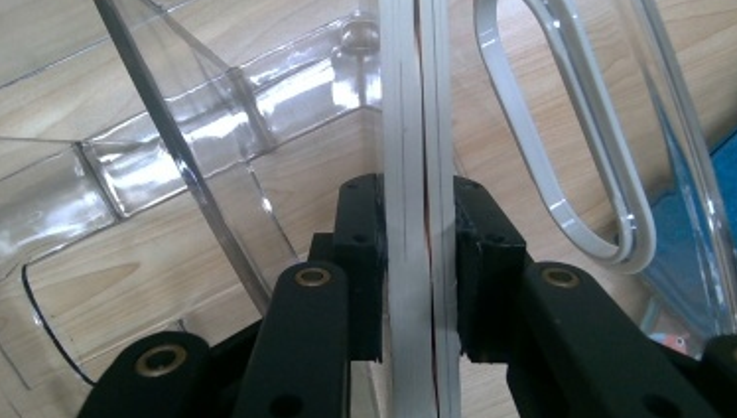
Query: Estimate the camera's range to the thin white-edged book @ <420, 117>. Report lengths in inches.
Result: Around 3.2 inches.
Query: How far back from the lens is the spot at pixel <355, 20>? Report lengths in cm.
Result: 20.6 centimetres from the camera.
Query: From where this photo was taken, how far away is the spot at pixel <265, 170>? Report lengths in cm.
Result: 21.2 centimetres.
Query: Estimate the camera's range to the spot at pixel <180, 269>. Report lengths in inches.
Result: About 8.4 inches from the camera.
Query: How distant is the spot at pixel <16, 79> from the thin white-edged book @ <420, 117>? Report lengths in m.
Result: That's roughly 0.212 metres.
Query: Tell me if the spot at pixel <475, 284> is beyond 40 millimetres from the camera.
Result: yes
